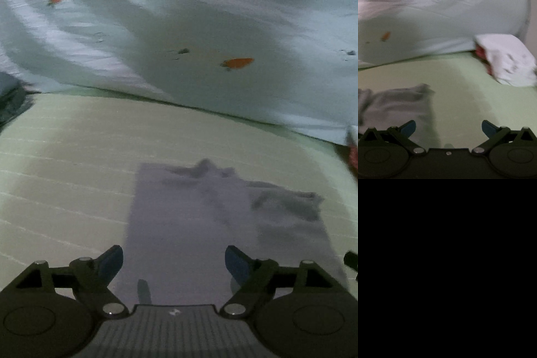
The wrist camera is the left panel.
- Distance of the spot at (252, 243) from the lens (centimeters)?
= 25.0
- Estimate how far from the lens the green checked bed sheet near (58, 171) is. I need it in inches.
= 11.5
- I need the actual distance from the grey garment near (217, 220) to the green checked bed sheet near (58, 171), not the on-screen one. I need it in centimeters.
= 25.7
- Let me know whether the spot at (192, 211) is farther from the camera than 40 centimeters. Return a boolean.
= false
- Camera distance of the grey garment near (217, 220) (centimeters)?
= 26.4
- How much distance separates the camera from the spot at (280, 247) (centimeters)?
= 25.1
